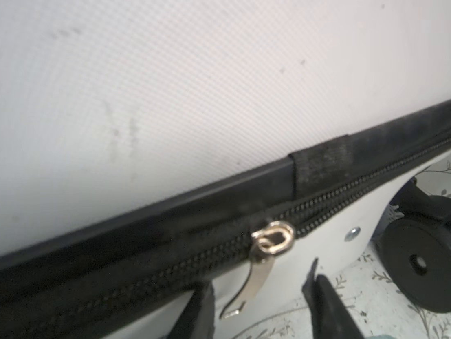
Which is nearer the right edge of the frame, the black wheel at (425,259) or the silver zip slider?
the black wheel
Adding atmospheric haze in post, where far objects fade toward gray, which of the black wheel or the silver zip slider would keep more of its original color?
the silver zip slider
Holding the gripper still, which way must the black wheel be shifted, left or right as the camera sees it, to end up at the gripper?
left
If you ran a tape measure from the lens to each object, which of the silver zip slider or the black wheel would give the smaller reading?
the silver zip slider
